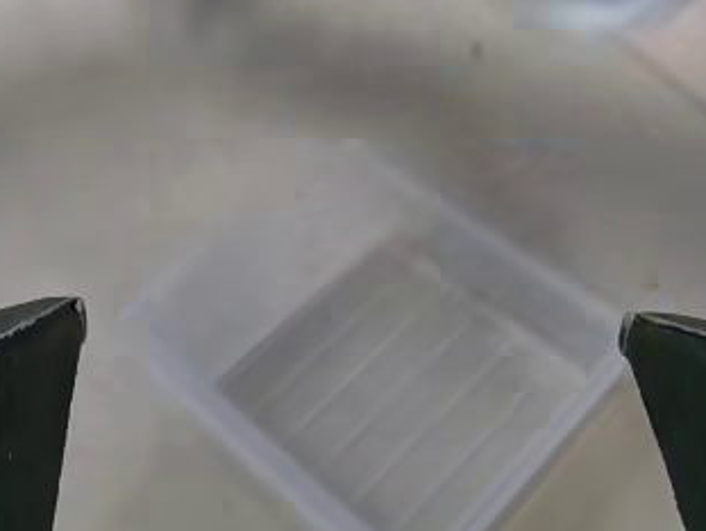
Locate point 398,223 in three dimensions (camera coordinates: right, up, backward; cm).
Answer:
(1.5, 1.4, -30.2)

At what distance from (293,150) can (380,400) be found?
107 mm

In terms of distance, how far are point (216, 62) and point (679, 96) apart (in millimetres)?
177

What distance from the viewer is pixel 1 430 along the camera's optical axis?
7.4cm

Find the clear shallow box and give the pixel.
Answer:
(387,395)

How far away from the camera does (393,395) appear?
10.28 inches

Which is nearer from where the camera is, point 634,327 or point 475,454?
point 634,327

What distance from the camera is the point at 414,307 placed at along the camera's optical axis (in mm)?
281

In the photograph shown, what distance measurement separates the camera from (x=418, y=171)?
31.6 cm

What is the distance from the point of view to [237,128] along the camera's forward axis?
1.089 ft

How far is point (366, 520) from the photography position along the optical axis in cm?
23.8

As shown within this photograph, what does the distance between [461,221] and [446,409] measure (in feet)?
0.234

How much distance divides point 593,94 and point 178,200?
158 mm

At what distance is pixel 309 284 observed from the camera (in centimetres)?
28.7

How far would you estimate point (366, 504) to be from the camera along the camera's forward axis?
24.0cm

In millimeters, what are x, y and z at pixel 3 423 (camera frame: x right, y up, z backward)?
(-30, -13, -74)
